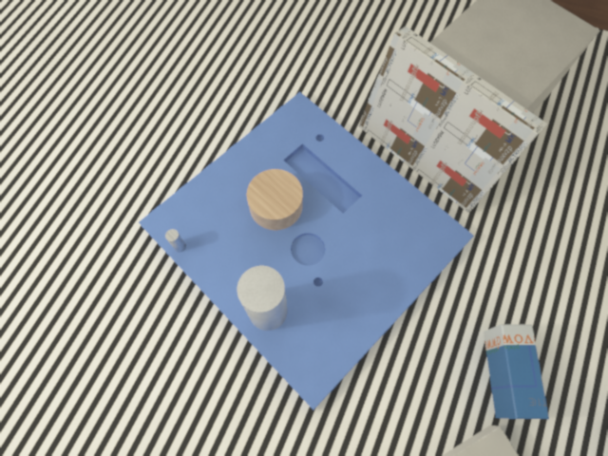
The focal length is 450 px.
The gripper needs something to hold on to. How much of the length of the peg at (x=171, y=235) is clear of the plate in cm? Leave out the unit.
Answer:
2.2
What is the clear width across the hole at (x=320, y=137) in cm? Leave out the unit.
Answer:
0.7
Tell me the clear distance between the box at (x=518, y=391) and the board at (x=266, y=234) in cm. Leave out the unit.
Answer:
4.6
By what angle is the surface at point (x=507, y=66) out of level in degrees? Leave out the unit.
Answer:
0
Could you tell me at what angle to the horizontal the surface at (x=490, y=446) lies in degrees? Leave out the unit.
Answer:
0
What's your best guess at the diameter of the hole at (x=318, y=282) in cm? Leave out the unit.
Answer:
0.6
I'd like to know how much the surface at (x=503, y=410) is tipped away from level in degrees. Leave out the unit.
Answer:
90
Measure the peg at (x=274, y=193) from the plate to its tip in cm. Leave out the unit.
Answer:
2.0
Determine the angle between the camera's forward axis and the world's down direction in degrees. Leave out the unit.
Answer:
22
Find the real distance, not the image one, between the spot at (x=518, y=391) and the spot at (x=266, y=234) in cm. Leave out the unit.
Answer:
18.5
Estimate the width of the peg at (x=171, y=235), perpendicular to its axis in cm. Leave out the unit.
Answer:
0.8
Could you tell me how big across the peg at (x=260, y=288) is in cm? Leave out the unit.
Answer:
2.5
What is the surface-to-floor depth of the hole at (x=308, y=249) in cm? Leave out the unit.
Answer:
0.3
